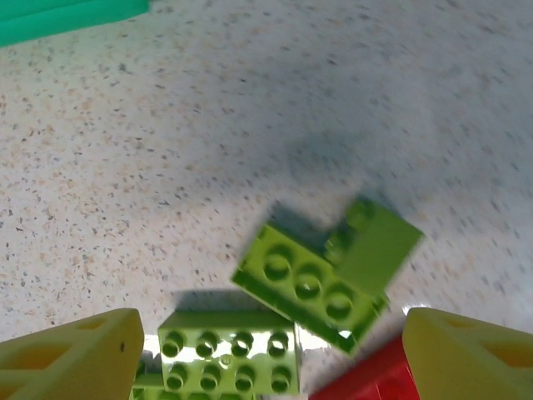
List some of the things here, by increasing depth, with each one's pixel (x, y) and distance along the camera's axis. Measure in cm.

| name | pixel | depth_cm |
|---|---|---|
| green toy brick | [366, 252] | 11.9 |
| red toy brick | [386, 375] | 13.8 |
| teal plastic object | [245, 352] | 14.2 |
| teal plastic object | [338, 295] | 14.2 |
| green toy brick | [278, 271] | 14.8 |

